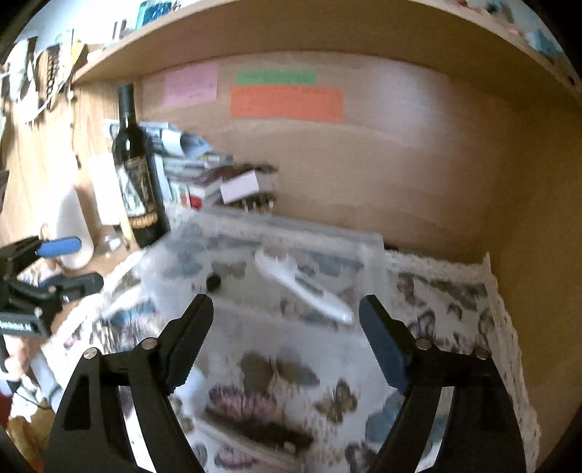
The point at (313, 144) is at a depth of 35.7 cm.
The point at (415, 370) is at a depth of 5.7 cm.
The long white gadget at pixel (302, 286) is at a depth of 26.2 cm.
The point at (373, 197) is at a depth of 37.0 cm.
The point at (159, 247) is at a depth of 33.3 cm.
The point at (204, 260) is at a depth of 32.2 cm.
